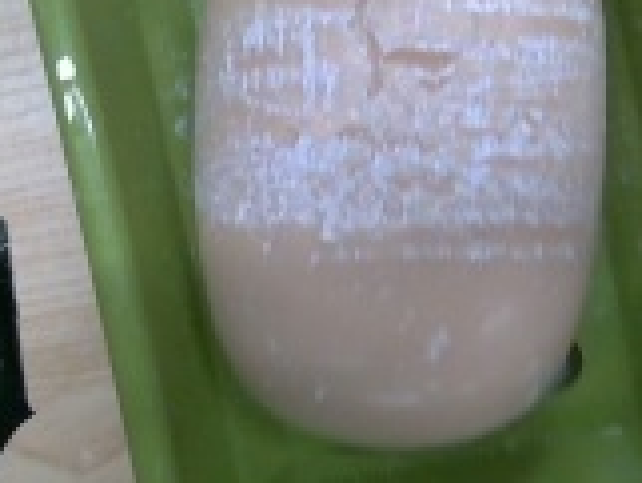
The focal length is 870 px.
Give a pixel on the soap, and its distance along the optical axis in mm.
396,125, 113 millimetres
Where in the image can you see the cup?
cup not visible
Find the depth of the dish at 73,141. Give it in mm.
123 millimetres
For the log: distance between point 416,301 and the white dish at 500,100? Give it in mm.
can't see any white dish
